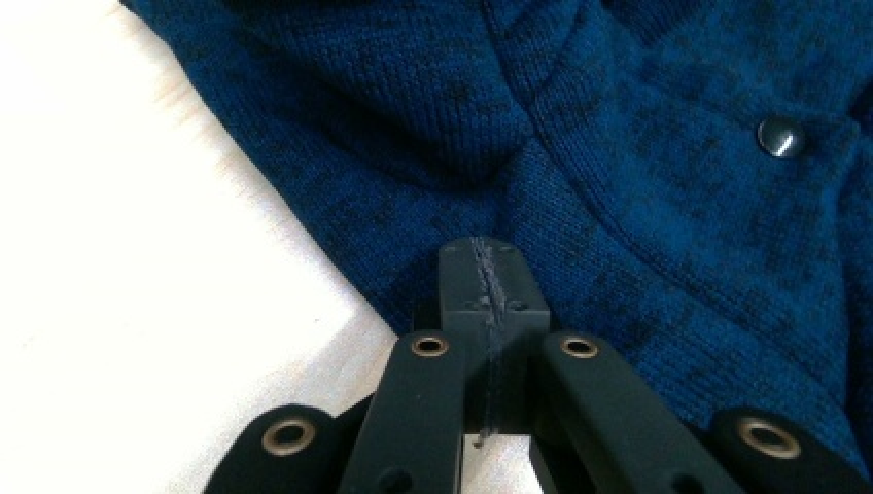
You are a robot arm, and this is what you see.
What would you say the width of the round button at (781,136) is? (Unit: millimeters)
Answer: Around 14 mm
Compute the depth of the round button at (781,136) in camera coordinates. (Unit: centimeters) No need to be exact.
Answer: Around 13 cm
